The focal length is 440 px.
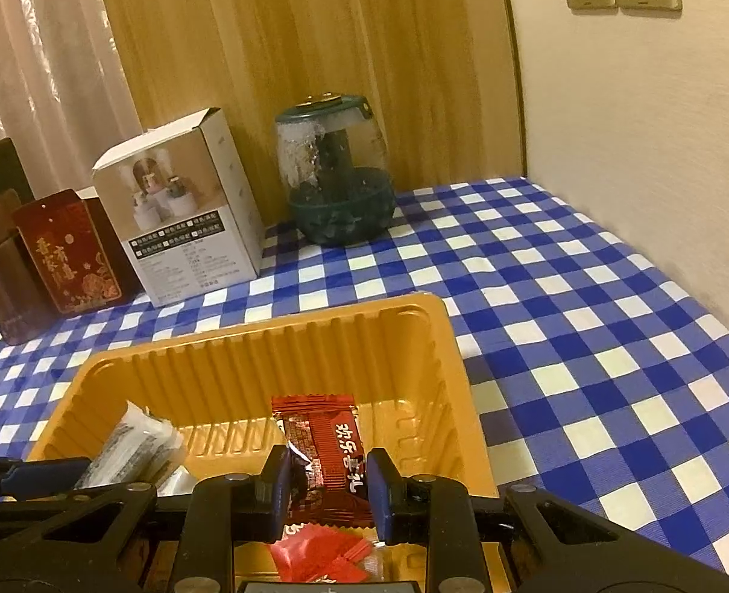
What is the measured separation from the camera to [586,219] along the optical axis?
482mm

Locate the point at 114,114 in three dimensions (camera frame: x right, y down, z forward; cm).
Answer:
(-79.1, -62.1, 122.2)

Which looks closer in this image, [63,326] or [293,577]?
[293,577]

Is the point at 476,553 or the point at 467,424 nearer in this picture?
the point at 476,553

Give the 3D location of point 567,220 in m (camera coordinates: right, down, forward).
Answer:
(0.238, -0.094, 0.490)

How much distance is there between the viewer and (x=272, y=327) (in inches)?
11.44

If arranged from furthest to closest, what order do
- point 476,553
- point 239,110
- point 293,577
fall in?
point 239,110
point 293,577
point 476,553

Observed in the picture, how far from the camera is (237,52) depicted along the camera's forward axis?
1.594 ft

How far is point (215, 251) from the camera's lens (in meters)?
0.468

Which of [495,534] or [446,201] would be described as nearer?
[495,534]

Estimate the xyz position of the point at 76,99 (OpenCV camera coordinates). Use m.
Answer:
(-0.899, -0.670, 1.139)

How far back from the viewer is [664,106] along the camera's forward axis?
315mm

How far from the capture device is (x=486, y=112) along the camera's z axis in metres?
0.581

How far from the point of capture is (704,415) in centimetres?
23.3

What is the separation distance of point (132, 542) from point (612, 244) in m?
0.490

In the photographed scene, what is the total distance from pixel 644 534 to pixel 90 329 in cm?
57.5

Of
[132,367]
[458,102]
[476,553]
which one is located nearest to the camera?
[476,553]

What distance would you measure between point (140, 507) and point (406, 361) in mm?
229

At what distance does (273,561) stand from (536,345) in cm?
23.9

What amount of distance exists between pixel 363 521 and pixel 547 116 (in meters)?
0.562

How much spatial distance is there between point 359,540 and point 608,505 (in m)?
0.139

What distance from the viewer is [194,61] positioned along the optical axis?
479 mm

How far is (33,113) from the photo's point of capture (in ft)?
3.664
